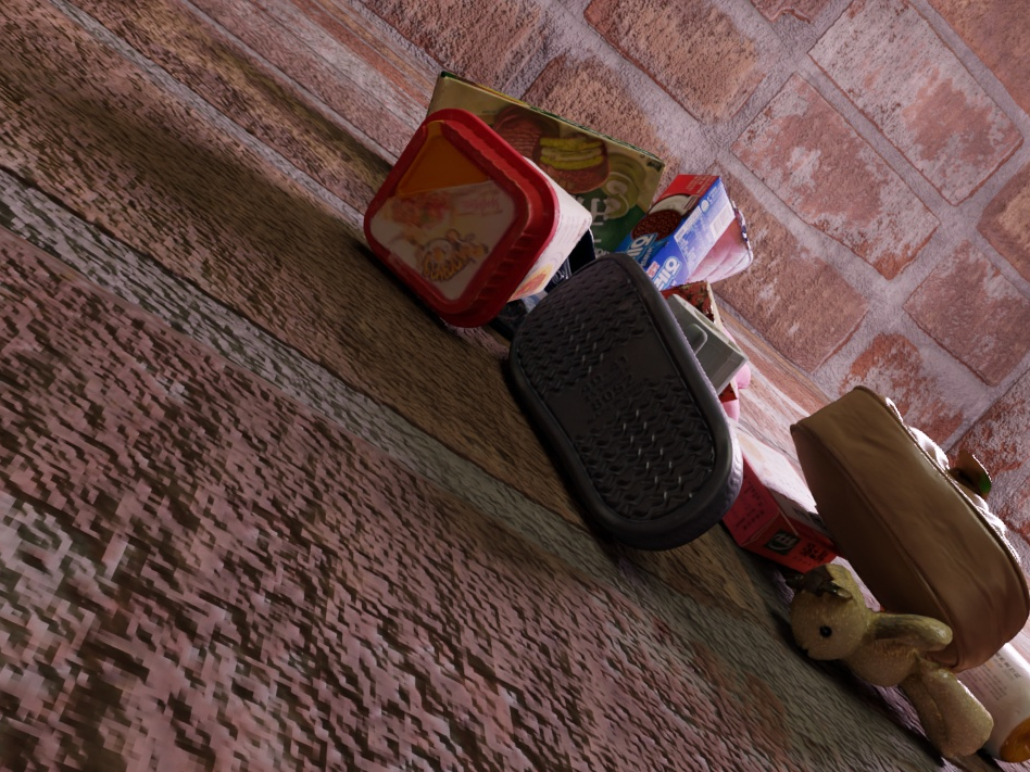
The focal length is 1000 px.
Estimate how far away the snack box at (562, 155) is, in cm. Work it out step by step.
Opposite edges: (427, 111), (652, 202)
Real size parallel to the image plane ~ 24.5 cm
Size in the image = sqrt((652 - 427)**2 + (202 - 111)**2) = 243 px
Distance = focal length * real size / size in the image = 1000 * 24.5 / 243 = 100.8 cm
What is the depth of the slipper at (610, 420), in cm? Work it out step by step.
Opposite edges: (554, 288), (700, 536)
Real size parallel to the image plane ~ 17.7 cm
Size in the image = sqrt((700 - 554)**2 + (536 - 288)**2) = 288 px
Distance = focal length * real size / size in the image = 1000 * 17.7 / 288 = 61.5 cm
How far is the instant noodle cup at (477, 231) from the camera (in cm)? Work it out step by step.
Opposite edges: (397, 161), (546, 286)
Real size parallel to the image plane ~ 13.3 cm
Size in the image = sqrt((546 - 397)**2 + (286 - 161)**2) = 194 px
Distance = focal length * real size / size in the image = 1000 * 13.3 / 194 = 68.6 cm
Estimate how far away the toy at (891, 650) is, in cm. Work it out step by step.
Opposite edges: (792, 580), (992, 729)
Real size parallel to the image plane ~ 15.6 cm
Size in the image = sqrt((992 - 792)**2 + (729 - 580)**2) = 249 px
Distance = focal length * real size / size in the image = 1000 * 15.6 / 249 = 62.7 cm
